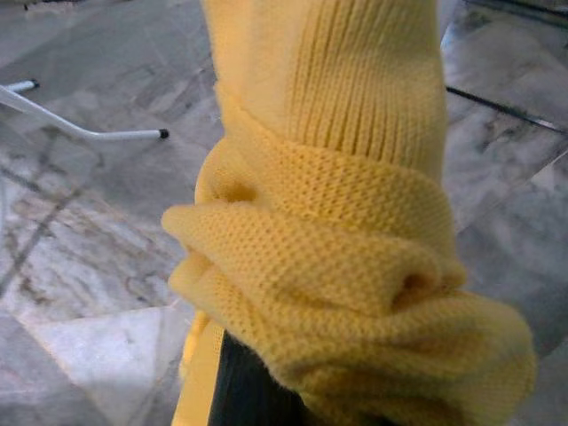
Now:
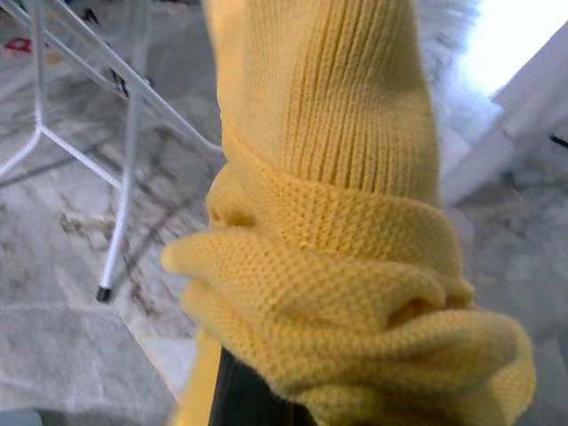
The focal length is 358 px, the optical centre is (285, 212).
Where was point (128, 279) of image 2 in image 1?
[17, 274]
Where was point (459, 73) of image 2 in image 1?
hidden
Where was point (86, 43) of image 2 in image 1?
out of view
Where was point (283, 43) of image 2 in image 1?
moved
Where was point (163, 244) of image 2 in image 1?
[54, 236]
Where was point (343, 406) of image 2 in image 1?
moved
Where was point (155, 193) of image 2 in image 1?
[44, 189]
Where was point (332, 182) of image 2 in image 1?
moved
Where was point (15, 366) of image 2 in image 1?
out of view
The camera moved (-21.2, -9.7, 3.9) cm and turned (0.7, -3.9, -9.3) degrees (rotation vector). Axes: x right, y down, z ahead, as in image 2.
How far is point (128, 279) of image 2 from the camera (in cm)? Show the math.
Match in image 1: (17, 274)
Lens distortion: small
Without the rotation = (17, 274) rotated by (-0.7, 3.9, 9.3) degrees = (46, 235)
Disparity in x = 46 − 128 = -82 px
Pixels from centre = 46 − 285 = -239 px
Depth = (focal length × move right − pixels from centre × move ahead) / disparity = (358 × (-21.2) − (-239) × 3.9) / (-82) = (-7589.6 − (-932.1)) / (-82) = -6657.5 / (-82) = 81.2 cm
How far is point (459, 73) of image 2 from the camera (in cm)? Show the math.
Match in image 1: hidden, so can't triangulate
Depth ≈ 133.3 cm
